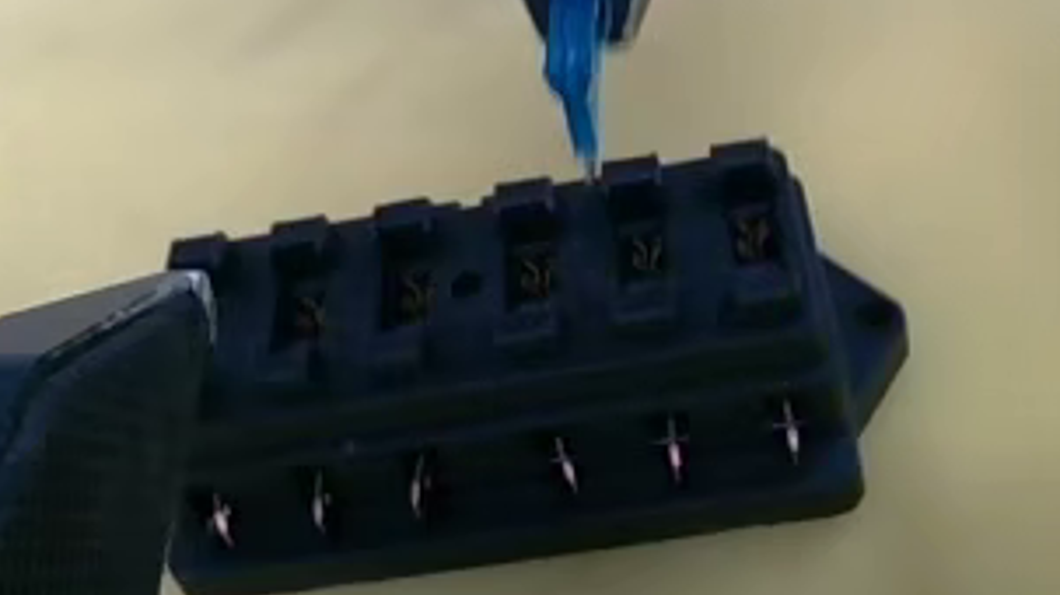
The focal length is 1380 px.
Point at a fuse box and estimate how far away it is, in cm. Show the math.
Pixel: (523, 362)
Opposite edges: (500, 186), (552, 554)
Span in the image = sqrt((552 - 500)**2 + (554 - 186)**2) = 372 px
Real span ~ 4.7 cm
Depth = focal length * real span / span in the image = 1380 * 4.7 / 372 = 17.4 cm
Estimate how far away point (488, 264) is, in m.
0.173
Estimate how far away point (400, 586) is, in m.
0.179
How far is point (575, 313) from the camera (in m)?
0.166
